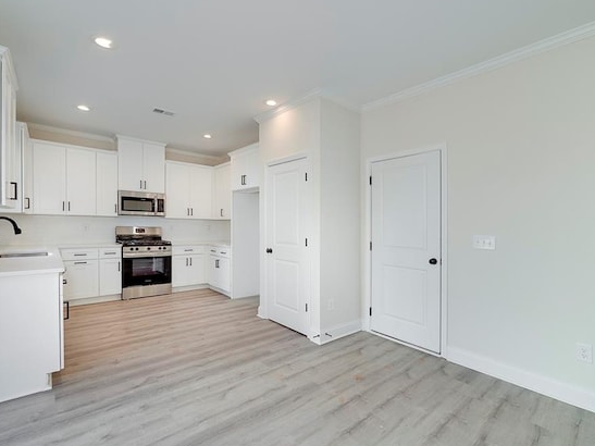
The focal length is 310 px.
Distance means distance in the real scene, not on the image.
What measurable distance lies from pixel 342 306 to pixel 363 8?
2.93 metres

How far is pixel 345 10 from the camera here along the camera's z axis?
2.10 m

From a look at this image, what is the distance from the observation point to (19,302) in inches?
97.3

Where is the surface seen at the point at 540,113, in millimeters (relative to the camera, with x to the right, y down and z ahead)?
(1982, -890, 2382)

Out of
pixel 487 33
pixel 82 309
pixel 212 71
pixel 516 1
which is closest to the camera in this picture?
pixel 516 1

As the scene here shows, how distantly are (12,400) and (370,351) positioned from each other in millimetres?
2988

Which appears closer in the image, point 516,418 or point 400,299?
point 516,418

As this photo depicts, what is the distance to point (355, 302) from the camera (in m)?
3.77

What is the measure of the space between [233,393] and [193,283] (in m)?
3.92

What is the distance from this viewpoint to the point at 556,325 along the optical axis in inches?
89.9

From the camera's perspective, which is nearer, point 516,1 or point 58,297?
point 516,1

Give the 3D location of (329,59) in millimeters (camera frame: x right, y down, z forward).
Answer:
(294, -1473, 2743)

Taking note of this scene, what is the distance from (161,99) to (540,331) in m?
4.51

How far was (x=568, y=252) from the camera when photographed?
2237 millimetres

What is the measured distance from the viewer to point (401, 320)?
3370 millimetres

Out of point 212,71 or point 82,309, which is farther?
point 82,309

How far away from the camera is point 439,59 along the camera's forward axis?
2.66 meters

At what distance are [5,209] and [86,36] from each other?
1.70 m

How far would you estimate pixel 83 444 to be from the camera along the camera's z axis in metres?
1.92

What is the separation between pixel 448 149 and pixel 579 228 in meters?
1.25

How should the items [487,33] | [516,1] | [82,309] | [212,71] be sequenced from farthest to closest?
[82,309]
[212,71]
[487,33]
[516,1]

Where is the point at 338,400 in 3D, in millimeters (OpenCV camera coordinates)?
(320, 1341, 2294)

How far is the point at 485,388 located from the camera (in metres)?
2.39
